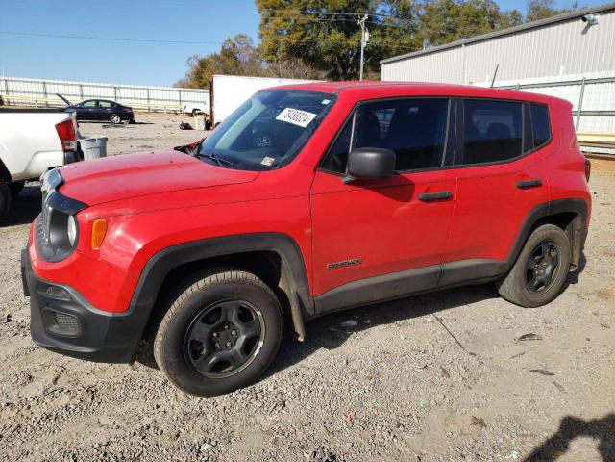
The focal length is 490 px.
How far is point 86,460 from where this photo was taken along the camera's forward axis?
2465mm

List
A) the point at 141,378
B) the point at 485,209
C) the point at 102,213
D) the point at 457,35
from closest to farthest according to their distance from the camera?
the point at 102,213
the point at 141,378
the point at 485,209
the point at 457,35

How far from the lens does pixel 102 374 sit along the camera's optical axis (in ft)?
10.4

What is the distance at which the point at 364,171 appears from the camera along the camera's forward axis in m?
2.95

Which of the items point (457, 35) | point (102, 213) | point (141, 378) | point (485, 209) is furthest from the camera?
point (457, 35)

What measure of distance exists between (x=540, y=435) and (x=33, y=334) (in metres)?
2.91

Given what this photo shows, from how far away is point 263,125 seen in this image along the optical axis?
357cm

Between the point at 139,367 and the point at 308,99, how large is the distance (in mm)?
2166

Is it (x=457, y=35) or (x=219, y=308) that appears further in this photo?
(x=457, y=35)

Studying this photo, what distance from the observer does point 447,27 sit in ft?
177

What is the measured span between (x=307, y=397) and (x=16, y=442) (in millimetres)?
1592

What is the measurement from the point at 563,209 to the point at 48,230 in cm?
398

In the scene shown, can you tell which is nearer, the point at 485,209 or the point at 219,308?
the point at 219,308

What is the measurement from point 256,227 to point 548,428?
2.04 m

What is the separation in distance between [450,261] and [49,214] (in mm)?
2740

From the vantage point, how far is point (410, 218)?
3381 mm

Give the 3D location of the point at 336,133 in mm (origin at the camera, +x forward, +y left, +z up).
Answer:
(3164, -189, 628)

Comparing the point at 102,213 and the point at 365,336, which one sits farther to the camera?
the point at 365,336

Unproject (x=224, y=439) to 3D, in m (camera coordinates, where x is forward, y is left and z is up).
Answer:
(2.66, 0.45, -1.13)

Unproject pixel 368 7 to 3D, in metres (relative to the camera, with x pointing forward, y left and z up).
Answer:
(46.69, -5.80, 21.23)

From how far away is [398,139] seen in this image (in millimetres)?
3414

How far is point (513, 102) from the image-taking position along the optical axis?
4.00 meters

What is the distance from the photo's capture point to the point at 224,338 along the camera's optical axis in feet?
9.76
